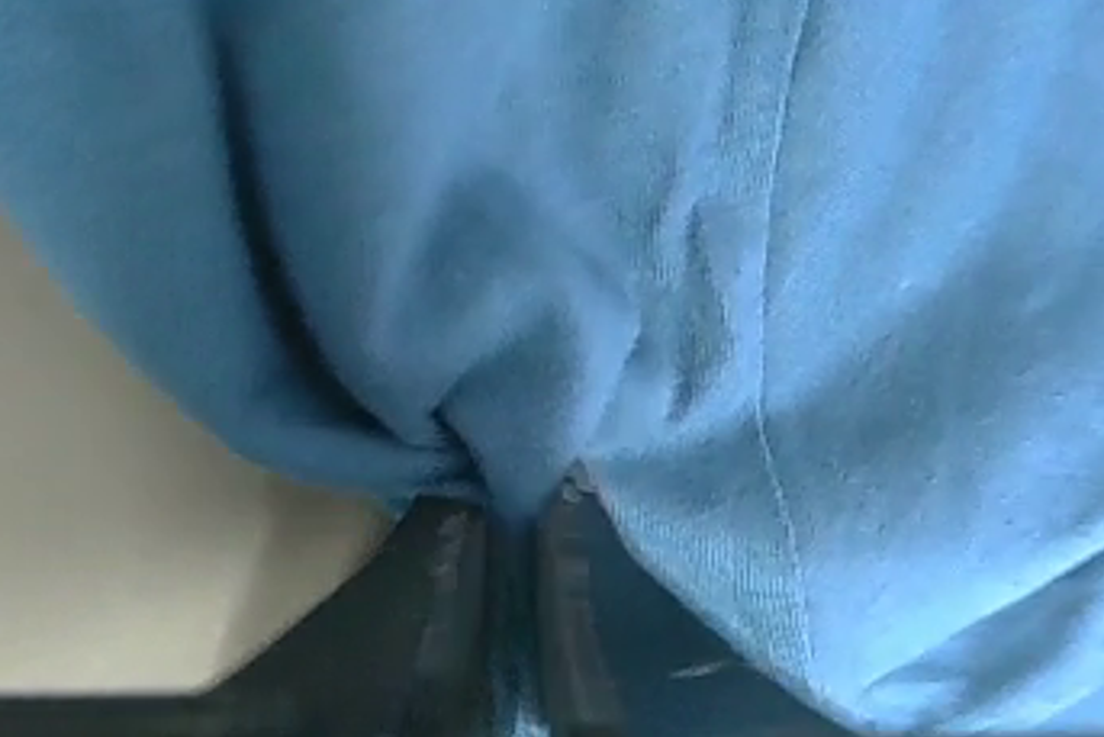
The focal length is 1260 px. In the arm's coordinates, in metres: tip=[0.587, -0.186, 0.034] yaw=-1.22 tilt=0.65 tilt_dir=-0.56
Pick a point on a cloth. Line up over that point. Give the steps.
Cloth: pixel (848, 53)
Where the gripper would land: (510, 482)
Gap right in the picture ≈ 0.038 m
Gap up in the picture ≈ 0.048 m
Picture right, in the arm's axes = (cos(yaw), sin(yaw)) = (cos(-1.22), sin(-1.22)) = (0.344, -0.939)
Picture up, in the arm's axes = (-sin(yaw), cos(yaw)) = (0.939, 0.344)
Move = gap right × picture right + gap up × picture up = 0.038 × (0.344, -0.939) + 0.048 × (0.939, 0.344) = (0.058, -0.019) m
New position = tip + move = (0.587, -0.186) + (0.058, -0.019) = (0.645, -0.205) m
Distance to move = √(0.058² + (-0.019)²) = 0.061 m
Lined up before moving (within 0.02 m)? 0.061 ≥ 0.02, so no
